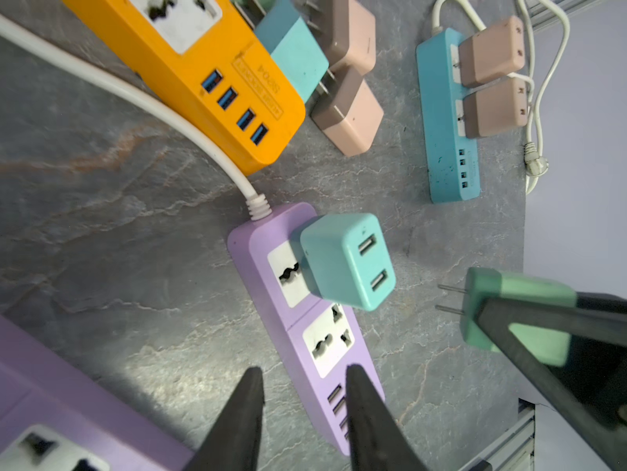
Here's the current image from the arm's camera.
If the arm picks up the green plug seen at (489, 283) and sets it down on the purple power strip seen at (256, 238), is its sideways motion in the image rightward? No.
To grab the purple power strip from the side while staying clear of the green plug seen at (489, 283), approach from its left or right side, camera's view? Left.
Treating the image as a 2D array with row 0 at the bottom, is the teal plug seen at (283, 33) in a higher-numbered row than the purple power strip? Yes.
